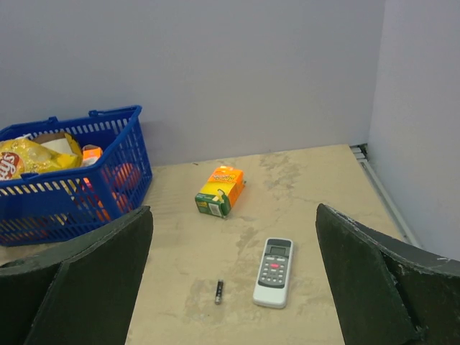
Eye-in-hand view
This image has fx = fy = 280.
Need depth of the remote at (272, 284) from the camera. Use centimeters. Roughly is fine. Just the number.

47

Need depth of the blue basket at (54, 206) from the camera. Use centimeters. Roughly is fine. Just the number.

57

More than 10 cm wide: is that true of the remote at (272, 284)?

no

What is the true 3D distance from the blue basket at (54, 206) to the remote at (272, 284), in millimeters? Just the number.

456

